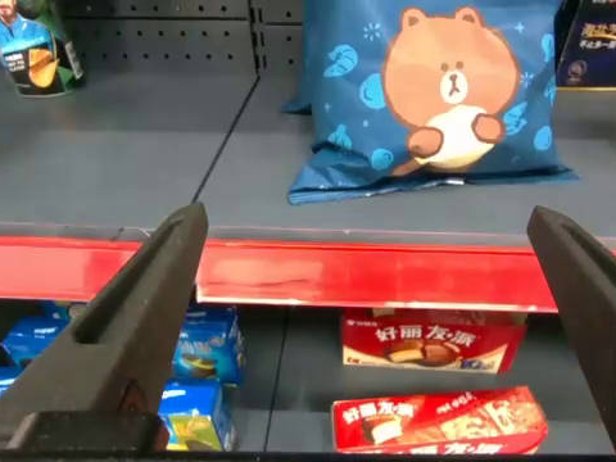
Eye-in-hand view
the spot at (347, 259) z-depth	0.258 m
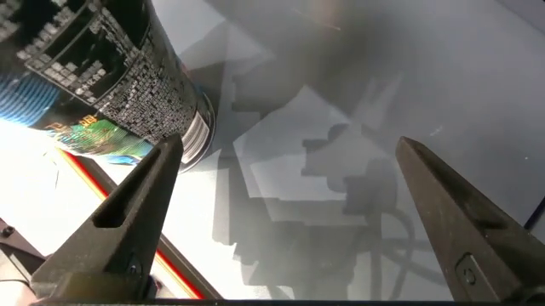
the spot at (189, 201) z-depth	0.180 m
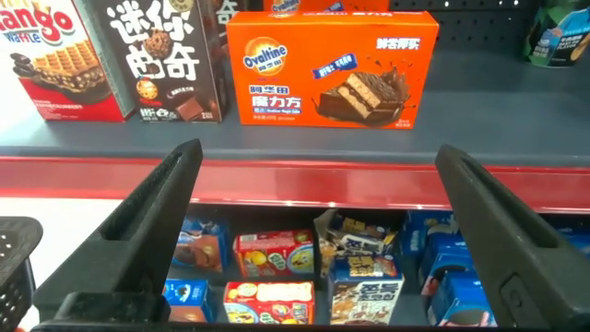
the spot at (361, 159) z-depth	0.262 m
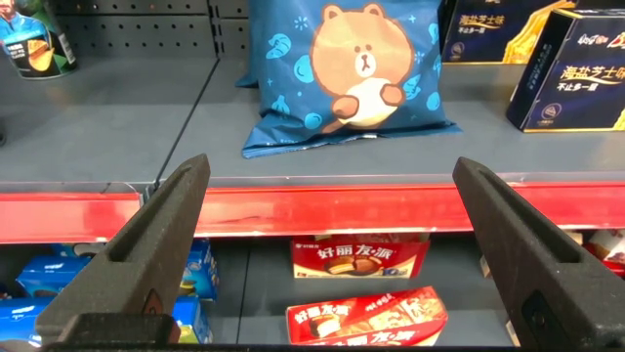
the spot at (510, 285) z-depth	0.088 m
